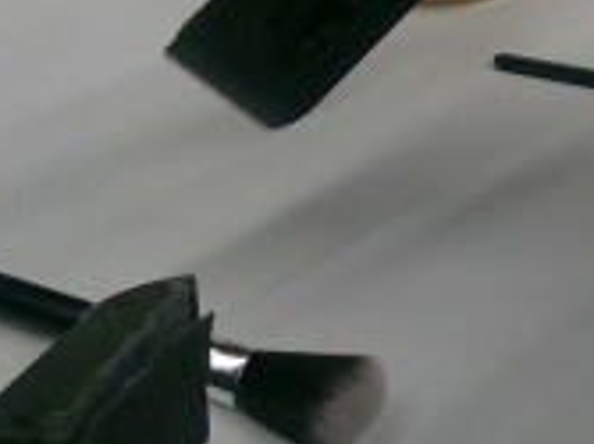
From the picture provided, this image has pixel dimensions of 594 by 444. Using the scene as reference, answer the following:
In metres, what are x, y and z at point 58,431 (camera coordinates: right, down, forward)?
(-0.019, 0.017, 0.066)

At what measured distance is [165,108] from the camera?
0.940ft

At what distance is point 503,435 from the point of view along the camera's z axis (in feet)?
0.597

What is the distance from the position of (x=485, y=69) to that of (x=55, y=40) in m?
0.167

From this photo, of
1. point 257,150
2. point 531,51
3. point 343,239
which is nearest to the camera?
point 343,239

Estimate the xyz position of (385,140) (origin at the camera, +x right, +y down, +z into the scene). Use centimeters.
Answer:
(3.2, -2.8, 26.7)

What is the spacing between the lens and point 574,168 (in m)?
0.251

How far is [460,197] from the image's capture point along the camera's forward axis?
0.244 m

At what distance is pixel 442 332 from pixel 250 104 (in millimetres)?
98

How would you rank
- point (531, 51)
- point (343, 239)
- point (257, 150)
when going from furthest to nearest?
point (531, 51) → point (257, 150) → point (343, 239)

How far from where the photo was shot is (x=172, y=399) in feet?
0.278

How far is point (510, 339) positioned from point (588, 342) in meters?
0.022

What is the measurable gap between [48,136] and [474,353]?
164 mm

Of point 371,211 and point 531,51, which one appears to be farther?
point 531,51

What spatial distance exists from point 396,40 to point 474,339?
150 millimetres

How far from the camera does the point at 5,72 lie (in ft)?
1.005

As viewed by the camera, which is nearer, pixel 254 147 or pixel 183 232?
pixel 183 232

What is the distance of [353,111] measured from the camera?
11.01 inches

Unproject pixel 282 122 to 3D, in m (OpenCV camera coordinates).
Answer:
(-0.002, -0.017, 0.137)

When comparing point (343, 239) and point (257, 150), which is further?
point (257, 150)

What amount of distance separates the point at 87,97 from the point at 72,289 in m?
0.092

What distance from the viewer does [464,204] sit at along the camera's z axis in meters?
0.241

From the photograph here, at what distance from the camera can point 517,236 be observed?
0.230m
